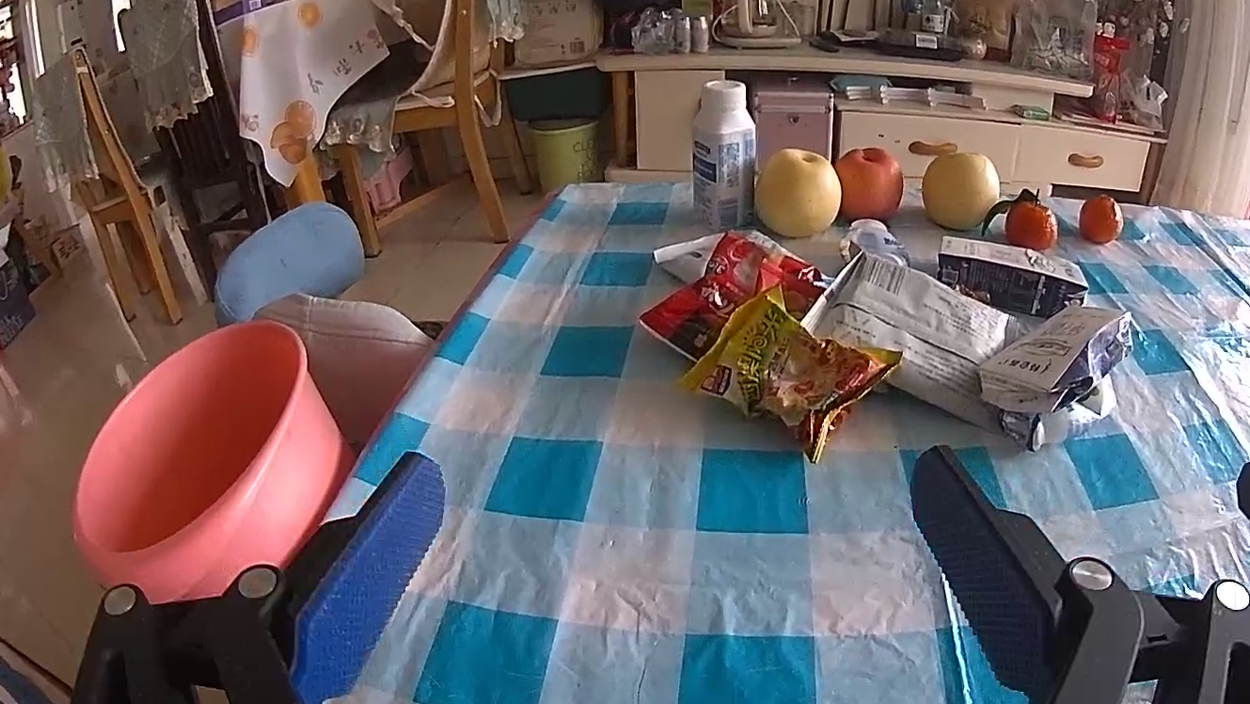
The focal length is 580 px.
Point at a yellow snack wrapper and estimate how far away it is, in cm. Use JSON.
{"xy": [787, 374], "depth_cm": 32.2}
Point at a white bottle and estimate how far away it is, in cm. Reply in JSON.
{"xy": [723, 156], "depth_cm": 50.4}
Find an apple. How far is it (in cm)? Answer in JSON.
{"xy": [869, 184], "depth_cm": 52.0}
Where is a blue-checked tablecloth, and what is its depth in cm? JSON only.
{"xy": [678, 565], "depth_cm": 25.1}
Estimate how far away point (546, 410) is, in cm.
34.4
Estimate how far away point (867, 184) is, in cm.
52.0
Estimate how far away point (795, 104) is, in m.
1.441
